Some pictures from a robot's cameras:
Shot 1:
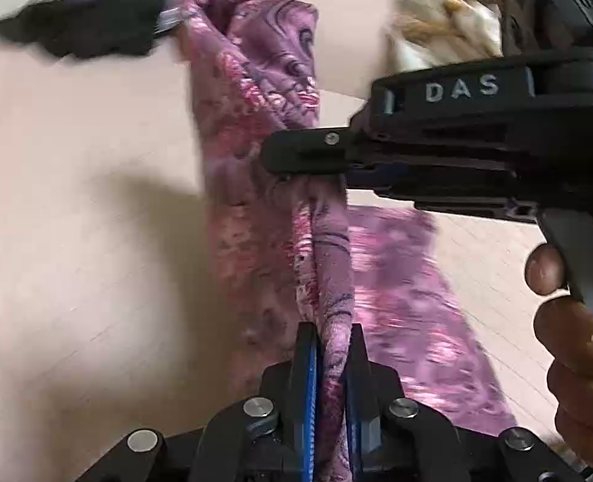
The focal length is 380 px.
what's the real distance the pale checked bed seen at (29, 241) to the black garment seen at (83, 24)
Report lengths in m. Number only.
0.464
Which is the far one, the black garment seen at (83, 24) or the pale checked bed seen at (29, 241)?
black garment
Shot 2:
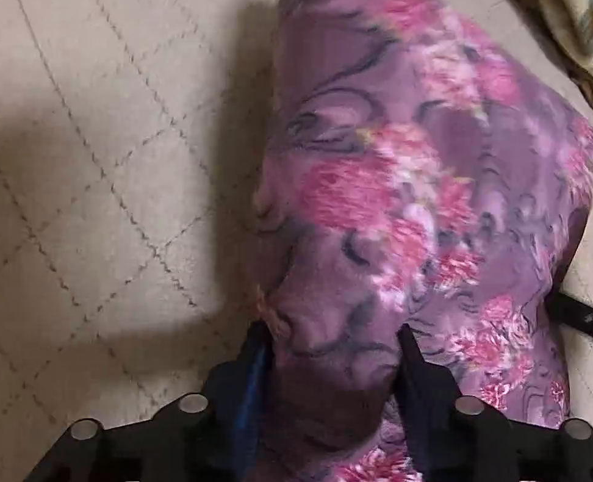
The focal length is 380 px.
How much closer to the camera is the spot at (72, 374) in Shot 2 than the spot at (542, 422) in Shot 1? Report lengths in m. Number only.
0.214
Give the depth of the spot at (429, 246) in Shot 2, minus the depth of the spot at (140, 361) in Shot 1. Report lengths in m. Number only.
-0.181
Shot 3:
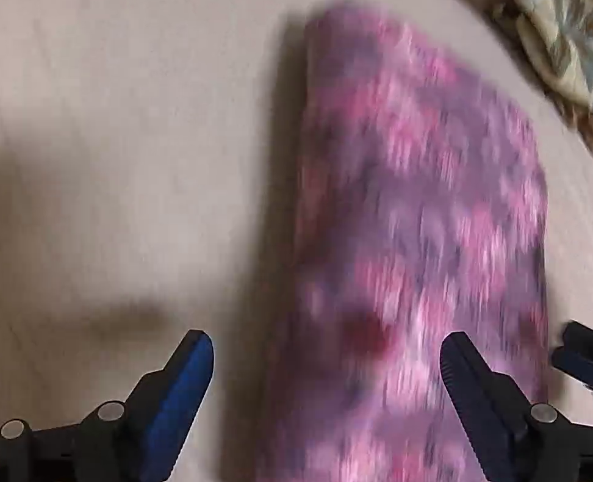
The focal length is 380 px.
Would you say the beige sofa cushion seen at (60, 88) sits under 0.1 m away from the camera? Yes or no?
No.
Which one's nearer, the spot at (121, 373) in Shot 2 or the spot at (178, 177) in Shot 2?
spot at (121, 373) in Shot 2
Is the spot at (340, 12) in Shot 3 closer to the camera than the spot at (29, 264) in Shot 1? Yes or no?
Yes.
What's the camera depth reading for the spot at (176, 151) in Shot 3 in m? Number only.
0.177
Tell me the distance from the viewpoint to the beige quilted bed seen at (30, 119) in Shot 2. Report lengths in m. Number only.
0.112
